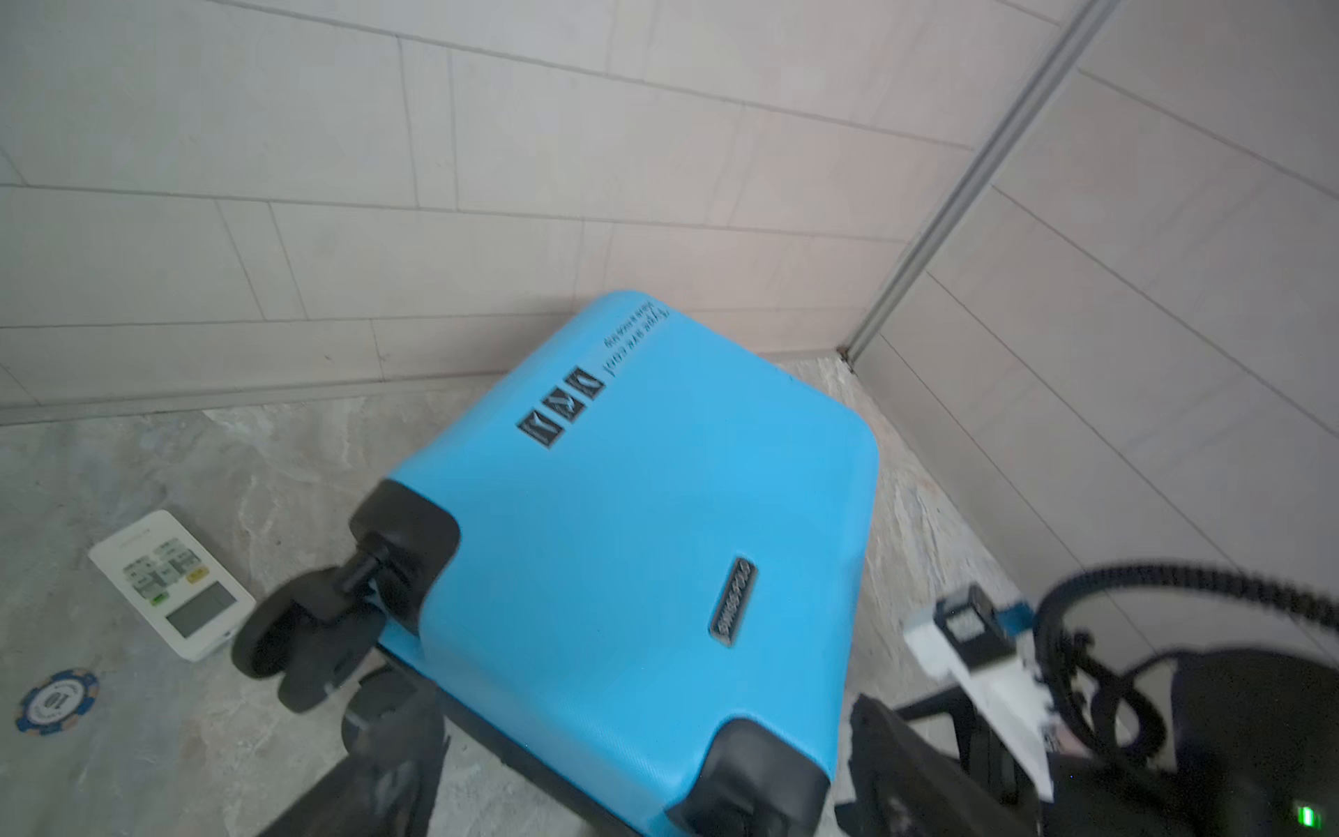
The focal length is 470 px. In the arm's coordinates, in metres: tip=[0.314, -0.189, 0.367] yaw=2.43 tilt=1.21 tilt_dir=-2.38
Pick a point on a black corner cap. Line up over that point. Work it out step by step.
Black corner cap: pixel (402, 527)
Where the gripper would land: (554, 812)
Error right in the picture ≈ -0.097 m
Error up in the picture ≈ 0.114 m
Picture right, in the arm's axes = (cos(yaw), sin(yaw)) = (cos(2.43), sin(2.43)) = (-0.757, 0.653)
Picture up, in the arm's axes = (-sin(yaw), cos(yaw)) = (-0.653, -0.757)
Move = error right × picture right + error up × picture up = -0.097 × (-0.757, 0.653) + 0.114 × (-0.653, -0.757) = (-0.001, -0.150) m
New position = tip + move = (0.314, -0.189) + (-0.001, -0.150) = (0.313, -0.339) m
Distance to move = √((-0.001)² + (-0.150)²) = 0.150 m
Already lined up (within 0.02 m)? 0.150 ≥ 0.02, so no
